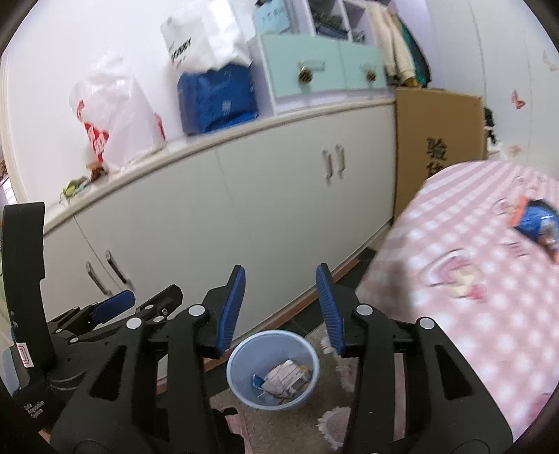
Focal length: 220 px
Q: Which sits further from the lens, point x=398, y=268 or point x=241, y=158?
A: point x=241, y=158
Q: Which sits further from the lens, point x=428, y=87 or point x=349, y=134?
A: point x=428, y=87
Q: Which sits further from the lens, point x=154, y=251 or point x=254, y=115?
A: point x=254, y=115
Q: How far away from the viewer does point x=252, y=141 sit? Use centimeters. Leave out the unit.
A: 52.3
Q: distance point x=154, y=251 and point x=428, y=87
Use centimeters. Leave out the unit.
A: 171.3
